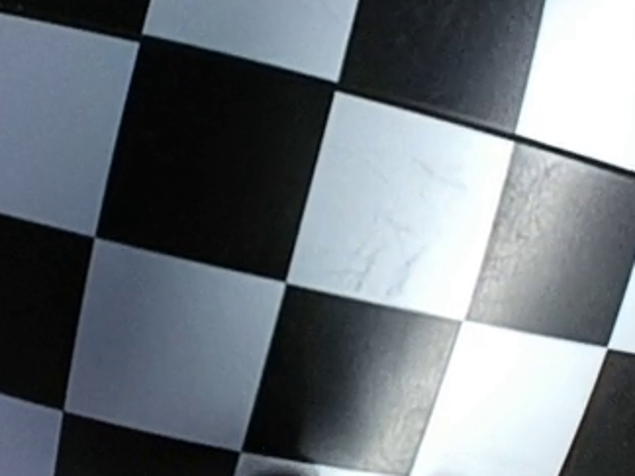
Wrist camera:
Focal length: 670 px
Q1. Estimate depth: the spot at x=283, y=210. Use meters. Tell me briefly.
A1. Estimated at 0.106 m.

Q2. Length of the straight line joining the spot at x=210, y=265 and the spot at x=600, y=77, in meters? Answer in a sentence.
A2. My estimate is 0.075 m.

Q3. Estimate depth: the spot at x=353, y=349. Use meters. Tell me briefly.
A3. 0.112 m from the camera.

